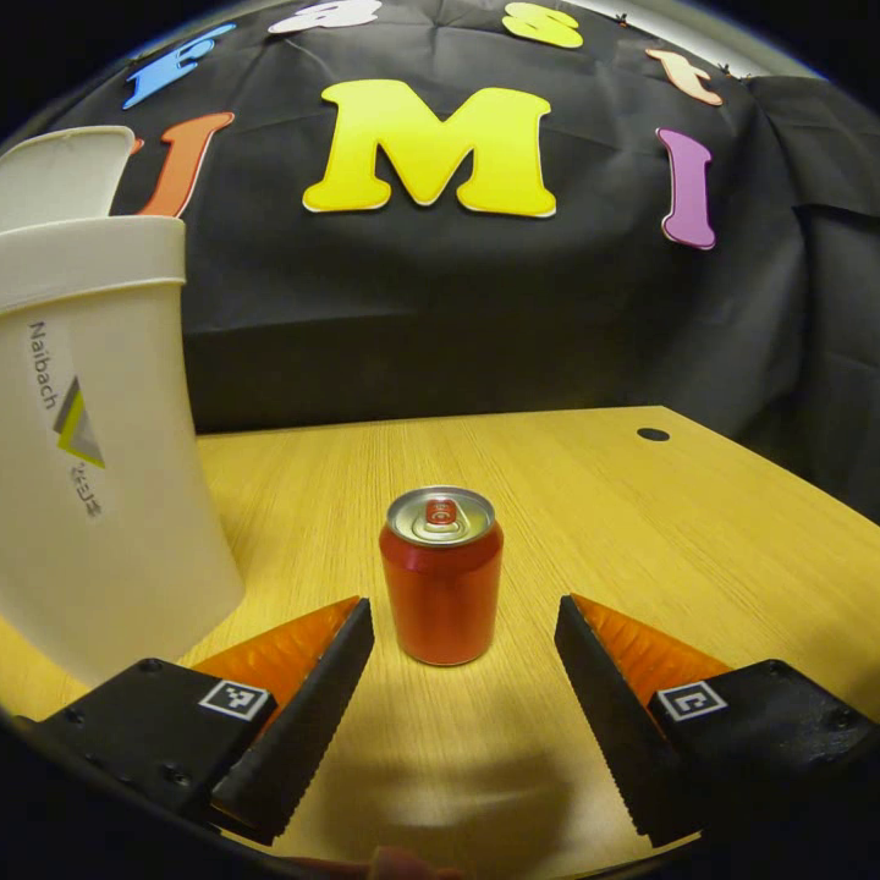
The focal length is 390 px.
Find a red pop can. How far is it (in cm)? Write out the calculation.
Position in the image: (441, 535)
Edge pixels: (386, 576), (499, 576)
Size in the image = 499 - 386 = 113 px
Real size ≈ 5.3 cm
Depth = focal length * real size / size in the image = 390 * 5.3 / 113 = 18.3 cm
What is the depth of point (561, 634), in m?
0.132
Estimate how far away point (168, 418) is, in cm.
15.5
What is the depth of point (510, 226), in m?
0.444
